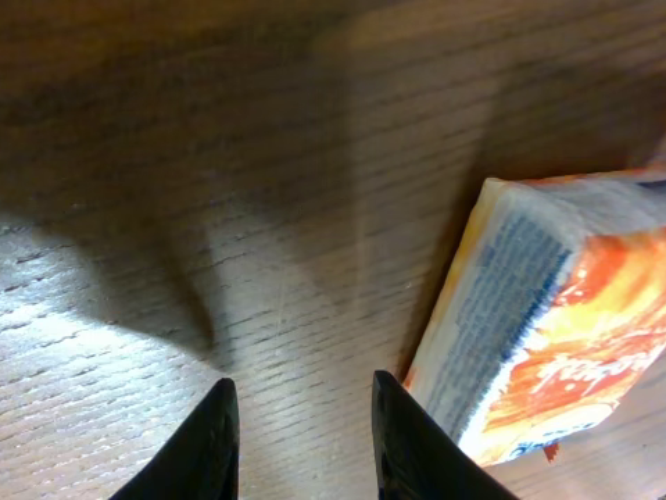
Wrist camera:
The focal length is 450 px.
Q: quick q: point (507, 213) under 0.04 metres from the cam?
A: No.
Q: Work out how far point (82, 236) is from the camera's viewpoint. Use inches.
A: About 2.7 inches.
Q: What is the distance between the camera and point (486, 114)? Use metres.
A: About 0.085 metres.
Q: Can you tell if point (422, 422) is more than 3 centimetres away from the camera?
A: Yes.
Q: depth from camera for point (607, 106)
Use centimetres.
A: About 9.7 centimetres.
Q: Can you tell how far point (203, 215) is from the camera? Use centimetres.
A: About 7.5 centimetres.
